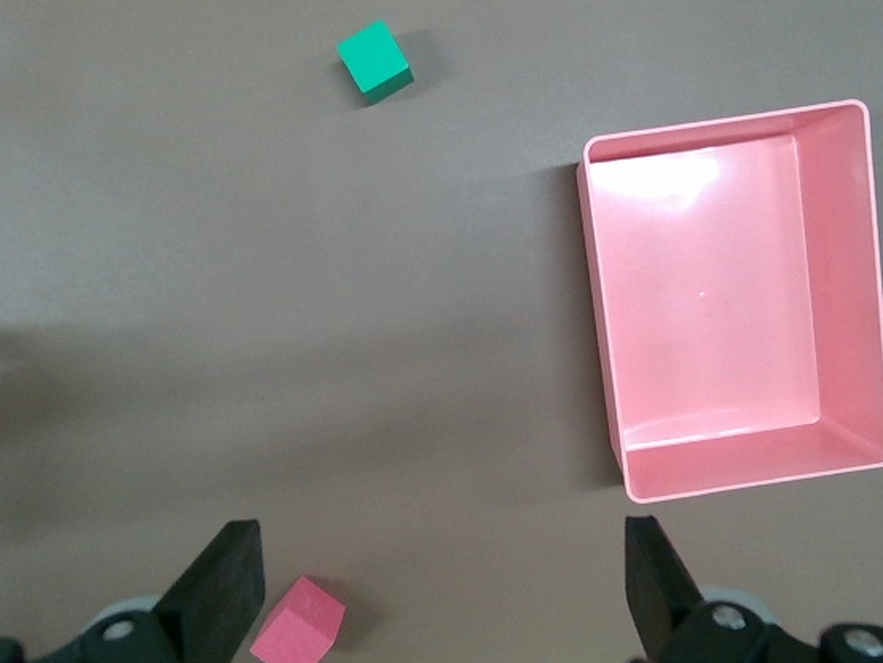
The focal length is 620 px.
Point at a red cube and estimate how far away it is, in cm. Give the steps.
Position in the image: (297, 630)
Endpoints: (272, 609), (328, 651)
Apparent span = sqrt((328 - 272)^2 + (651 - 609)^2) = 70 px
Physical span ≈ 6.9 cm
Distance = focal length * physical span / apparent span = 620 * 6.9 / 70 = 61.1 cm
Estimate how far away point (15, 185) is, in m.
0.60
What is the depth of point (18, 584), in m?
0.65
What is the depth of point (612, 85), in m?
0.60
